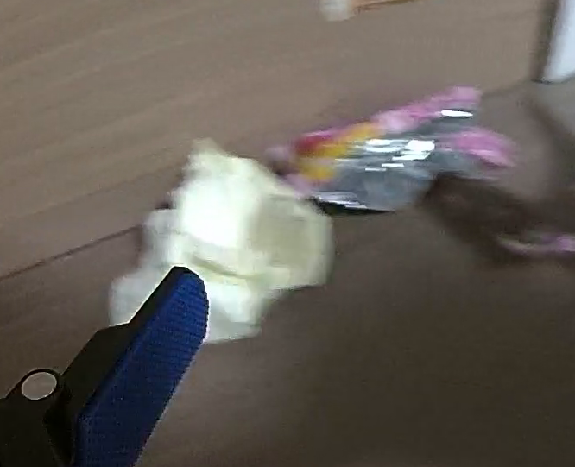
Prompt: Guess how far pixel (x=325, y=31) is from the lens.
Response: Around 22.9 centimetres.

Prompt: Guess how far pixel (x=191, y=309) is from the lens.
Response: Around 11.5 centimetres.

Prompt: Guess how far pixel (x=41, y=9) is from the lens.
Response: Around 17.7 centimetres.

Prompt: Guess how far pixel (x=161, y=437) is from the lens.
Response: Around 21.1 centimetres.

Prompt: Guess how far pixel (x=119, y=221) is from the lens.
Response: Around 27.1 centimetres.

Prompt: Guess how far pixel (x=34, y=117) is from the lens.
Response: Around 21.0 centimetres.

